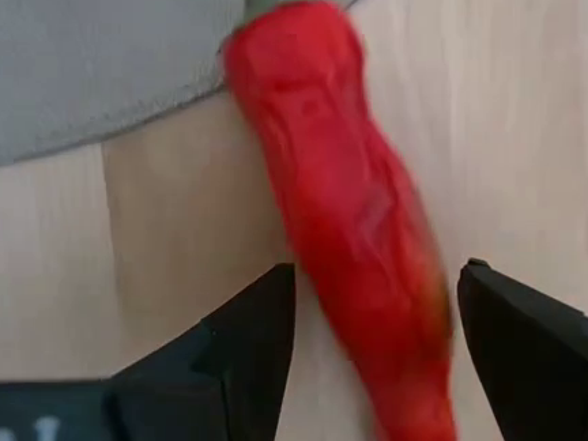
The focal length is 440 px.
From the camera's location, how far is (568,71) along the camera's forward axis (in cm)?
13.2

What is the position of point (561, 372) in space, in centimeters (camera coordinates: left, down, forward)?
(-4.1, 2.3, 6.2)

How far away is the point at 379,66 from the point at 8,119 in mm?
96

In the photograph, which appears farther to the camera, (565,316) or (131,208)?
(131,208)

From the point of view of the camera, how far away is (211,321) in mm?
76

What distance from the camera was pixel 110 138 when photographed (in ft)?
0.384

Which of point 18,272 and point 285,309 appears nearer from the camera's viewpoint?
point 285,309

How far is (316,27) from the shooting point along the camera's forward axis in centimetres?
9.8

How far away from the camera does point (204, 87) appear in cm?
11.6

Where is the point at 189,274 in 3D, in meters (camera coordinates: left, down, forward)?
(0.028, 0.015, 0.123)

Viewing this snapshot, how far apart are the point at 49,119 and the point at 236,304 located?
7.1 cm

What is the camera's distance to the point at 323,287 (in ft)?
0.330

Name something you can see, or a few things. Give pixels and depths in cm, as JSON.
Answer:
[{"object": "grey mat", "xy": [53, 63], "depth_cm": 11.3}, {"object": "table", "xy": [557, 119], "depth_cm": 13.2}, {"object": "red chili", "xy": [347, 227], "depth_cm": 9.5}]

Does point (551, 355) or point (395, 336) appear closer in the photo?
point (551, 355)

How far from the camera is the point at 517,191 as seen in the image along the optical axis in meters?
0.131

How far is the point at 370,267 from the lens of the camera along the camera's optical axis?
0.096 meters

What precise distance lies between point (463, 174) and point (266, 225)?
6.1 centimetres

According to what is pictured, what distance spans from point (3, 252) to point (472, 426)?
140 mm
